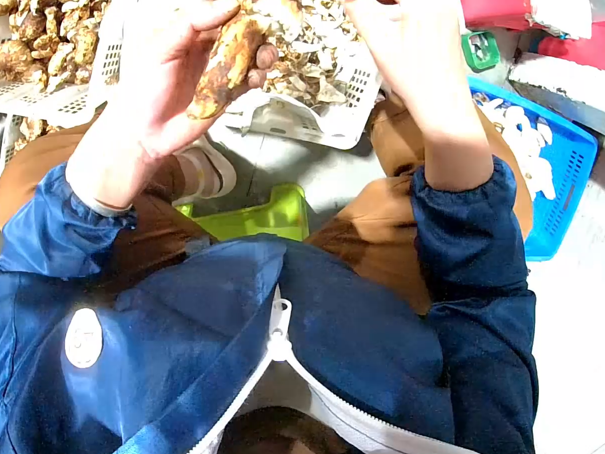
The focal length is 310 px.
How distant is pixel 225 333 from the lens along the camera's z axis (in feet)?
0.42

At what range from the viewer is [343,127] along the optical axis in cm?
40.9

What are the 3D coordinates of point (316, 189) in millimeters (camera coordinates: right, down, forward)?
(38, -102, 839)

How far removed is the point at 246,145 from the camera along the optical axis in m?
0.74

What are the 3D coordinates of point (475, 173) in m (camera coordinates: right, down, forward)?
(0.130, -0.041, 0.204)

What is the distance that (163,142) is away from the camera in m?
0.20

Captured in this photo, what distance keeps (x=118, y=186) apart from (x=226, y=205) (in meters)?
0.67

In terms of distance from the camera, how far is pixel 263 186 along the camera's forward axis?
0.82m

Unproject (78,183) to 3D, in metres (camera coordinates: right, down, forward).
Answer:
(-0.165, -0.035, 0.183)

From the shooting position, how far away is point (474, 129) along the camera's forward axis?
0.19 m

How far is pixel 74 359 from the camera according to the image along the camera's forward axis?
0.11 m

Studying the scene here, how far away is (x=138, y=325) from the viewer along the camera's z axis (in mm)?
122

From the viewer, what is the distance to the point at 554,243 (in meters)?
0.72

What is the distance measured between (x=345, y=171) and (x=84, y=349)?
0.75 meters

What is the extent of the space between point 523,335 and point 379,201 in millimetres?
249
